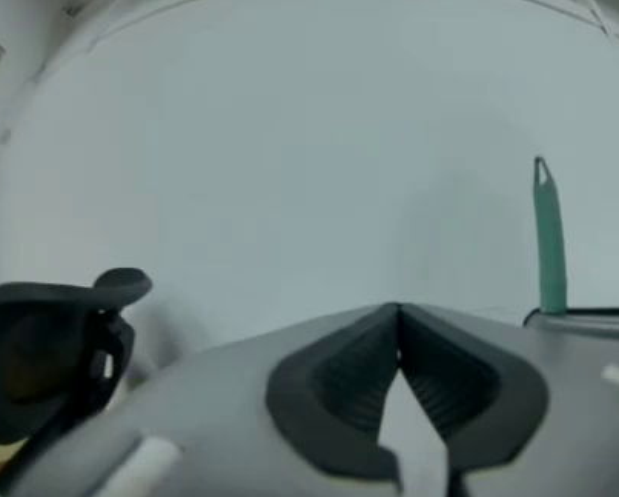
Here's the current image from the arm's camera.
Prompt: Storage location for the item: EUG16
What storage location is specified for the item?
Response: EUG16

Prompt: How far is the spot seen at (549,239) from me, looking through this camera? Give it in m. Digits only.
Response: 0.103

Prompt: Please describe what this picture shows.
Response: The picture shows dark gripper fingers at the bottom in front of a broad pale surface, with a slender green object with a loop at its top standing on the right and a dark curved object on the left.

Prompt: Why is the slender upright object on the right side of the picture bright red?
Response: The slender upright object on the right is green rather than bright red.

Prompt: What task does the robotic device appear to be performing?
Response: A gripper appears to be positioned near a pale surface, possibly to handle a nearby object, although the exact task is unclear.

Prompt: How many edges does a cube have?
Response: Twelve edges

